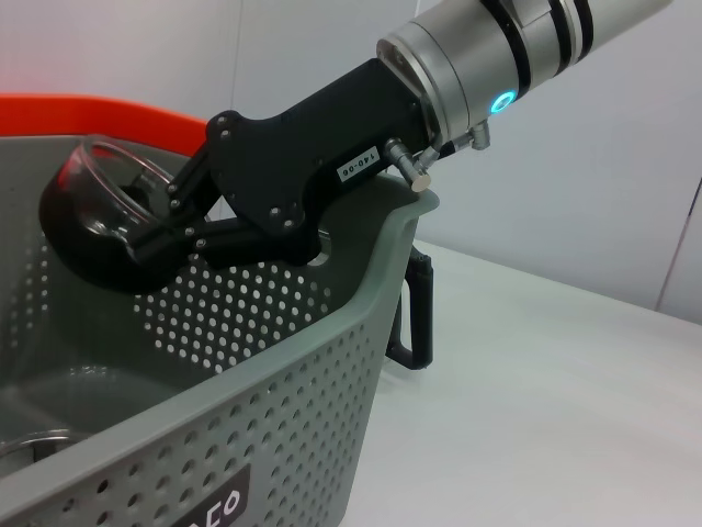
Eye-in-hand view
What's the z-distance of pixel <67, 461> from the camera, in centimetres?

Estimated at 16cm.

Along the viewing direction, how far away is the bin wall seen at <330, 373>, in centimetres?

The bin wall seen at <330, 373> sits about 27cm away.

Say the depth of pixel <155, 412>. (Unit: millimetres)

Roughly 180mm.

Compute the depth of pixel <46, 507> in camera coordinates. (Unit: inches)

About 6in.

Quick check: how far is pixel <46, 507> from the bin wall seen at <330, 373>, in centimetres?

About 13cm.

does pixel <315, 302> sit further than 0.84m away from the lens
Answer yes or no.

No.

